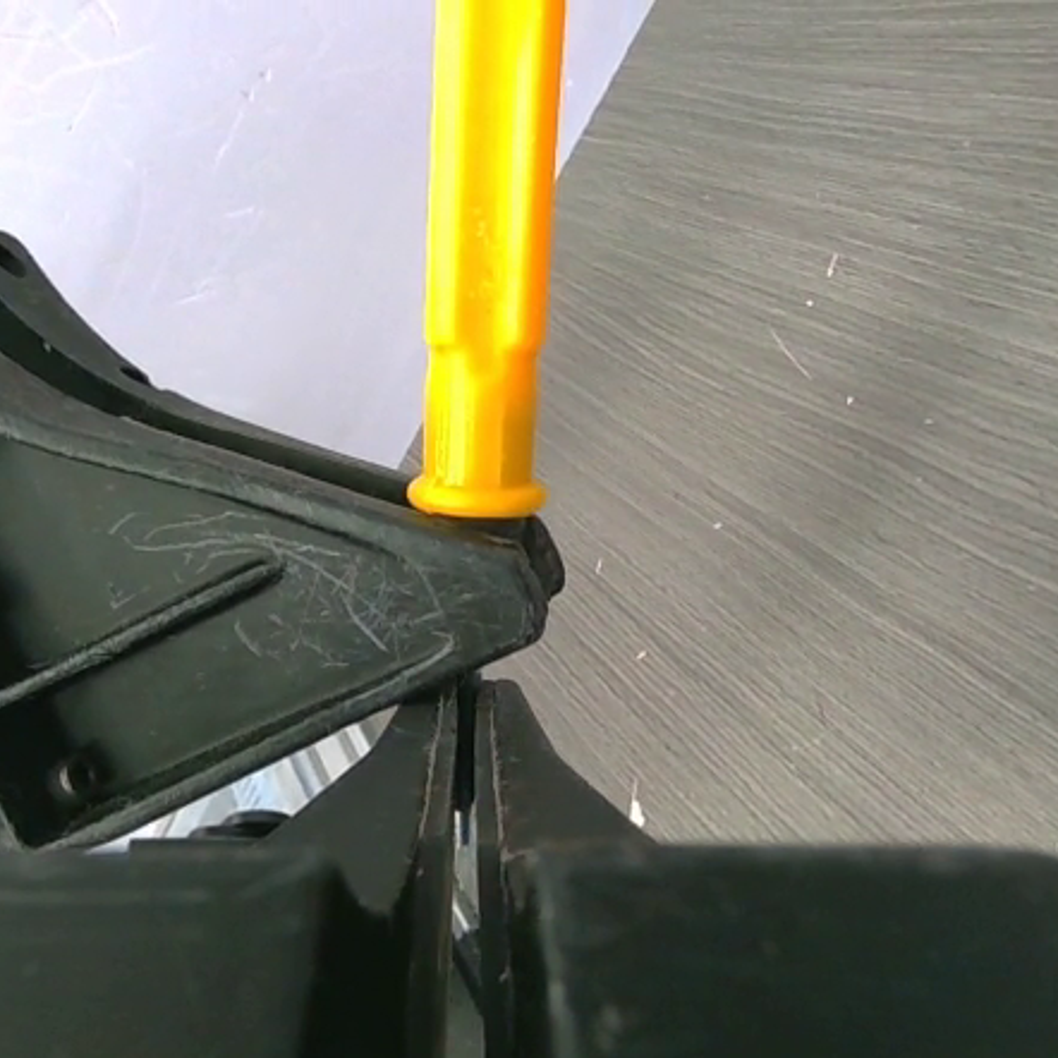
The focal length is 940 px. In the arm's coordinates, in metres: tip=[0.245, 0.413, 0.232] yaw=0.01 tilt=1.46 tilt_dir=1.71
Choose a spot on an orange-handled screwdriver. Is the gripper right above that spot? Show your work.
Orange-handled screwdriver: at (496, 46)
Spot straight below the gripper: (466, 697)
Error right in the image ≈ 0.060 m
Error up in the image ≈ 0.048 m
Image right, in the arm's axes = (cos(yaw), sin(yaw)) = (cos(0.01), sin(0.01)) = (1.000, 0.010)
Image up, in the arm's axes = (-sin(yaw), cos(yaw)) = (-0.010, 1.000)
Move = error right * image right + error up * image up = 0.060 * (1.000, 0.010) + 0.048 * (-0.010, 1.000) = (0.060, 0.049) m
Target = tip + move = (0.245, 0.413) + (0.060, 0.049) = (0.305, 0.462) m
Length of the move = sqrt(0.060^2 + 0.049^2) = 0.077 m
Lined up (within 0.02 m)? 0.077 >= 0.02, so no
